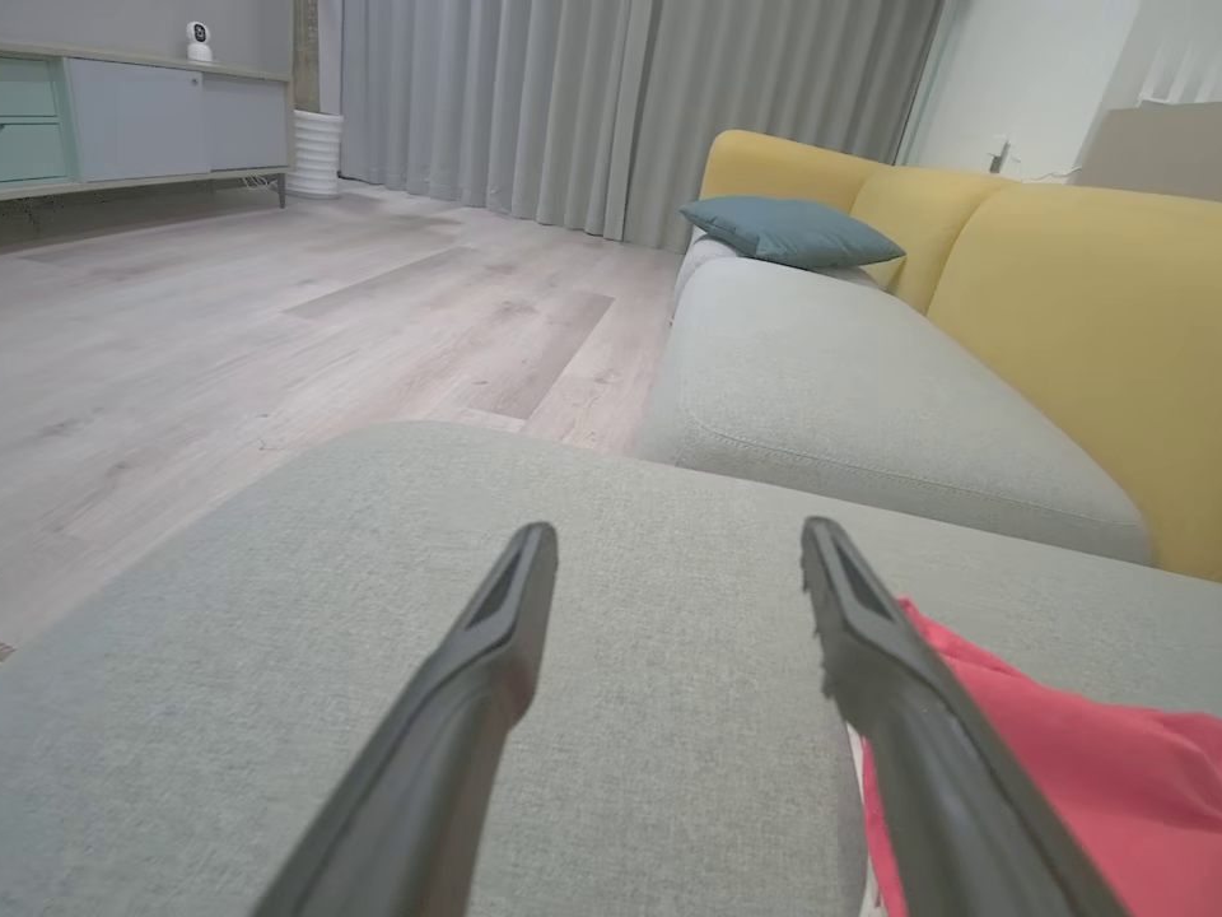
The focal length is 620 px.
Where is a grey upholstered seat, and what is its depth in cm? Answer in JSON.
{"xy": [345, 636], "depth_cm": 26.2}
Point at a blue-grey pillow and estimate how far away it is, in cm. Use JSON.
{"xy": [796, 233], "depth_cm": 161.8}
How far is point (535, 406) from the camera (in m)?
1.38
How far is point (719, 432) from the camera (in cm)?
64.0
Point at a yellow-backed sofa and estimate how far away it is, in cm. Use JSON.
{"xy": [1195, 369], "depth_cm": 70.5}
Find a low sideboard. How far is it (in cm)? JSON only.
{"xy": [51, 127], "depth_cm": 154.6}
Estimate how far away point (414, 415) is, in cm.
122.6
